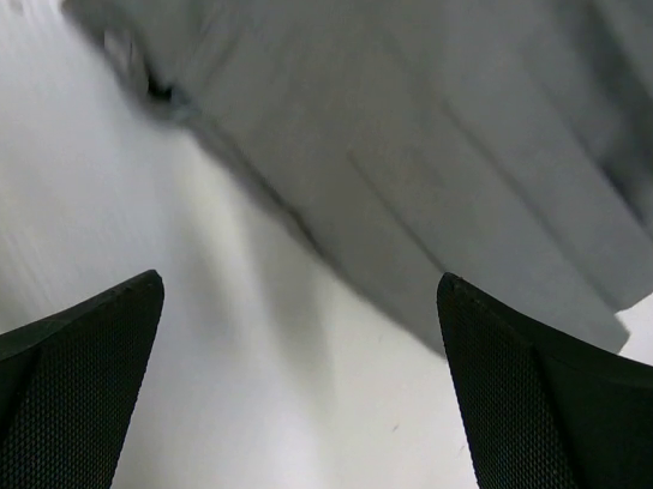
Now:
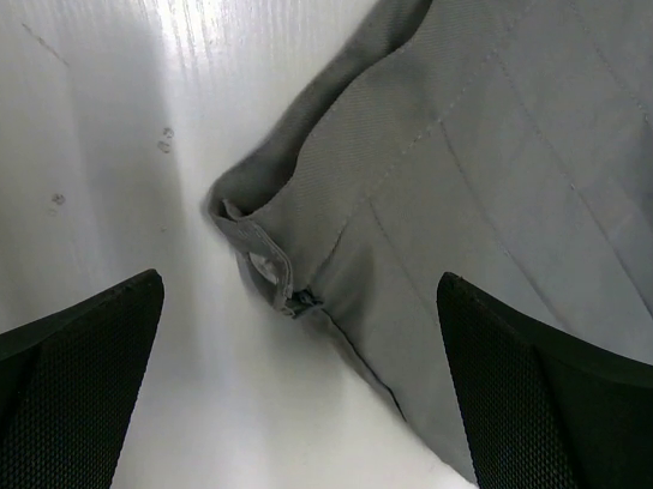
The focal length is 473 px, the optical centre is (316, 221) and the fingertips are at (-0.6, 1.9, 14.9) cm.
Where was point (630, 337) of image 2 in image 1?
[563, 174]
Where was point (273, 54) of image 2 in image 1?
out of view
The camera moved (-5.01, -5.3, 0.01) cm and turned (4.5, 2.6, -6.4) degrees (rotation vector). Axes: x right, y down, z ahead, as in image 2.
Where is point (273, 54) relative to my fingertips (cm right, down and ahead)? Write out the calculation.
Same point in image 1: out of view, so can't triangulate
Depth ~ 16.5 cm
Right of the camera = (x - centre x) * depth / focal length = (273 - 316) * 16.5 / 473 = -1.5 cm
Down from the camera = (y - centre y) * depth / focal length = (54 - 221) * 16.5 / 473 = -5.8 cm
From the fingertips = (right, down, depth) - fingertips = (-1.5, -5.8, 16.5) - (-0.6, 1.9, 14.9) = (-0.9, -7.7, 1.6) cm
If I closed now, would that point be between the fingertips? no
